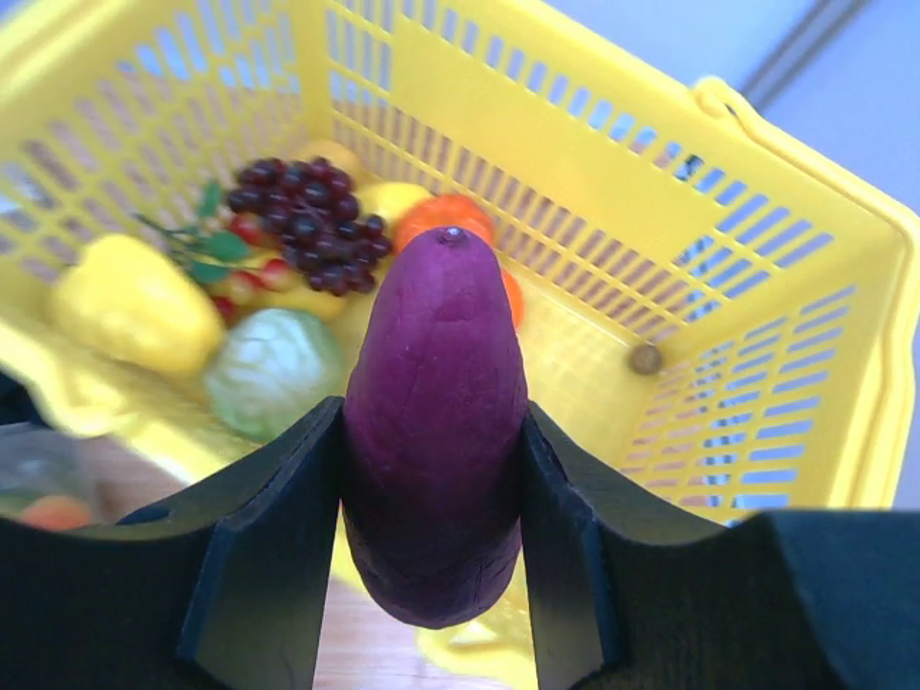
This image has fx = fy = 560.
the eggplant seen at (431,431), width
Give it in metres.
0.039 metres
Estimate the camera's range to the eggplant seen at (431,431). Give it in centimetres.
11.1 centimetres
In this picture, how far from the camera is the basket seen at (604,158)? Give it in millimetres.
377 millimetres
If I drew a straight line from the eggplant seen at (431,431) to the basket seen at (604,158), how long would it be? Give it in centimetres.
31.9 centimetres
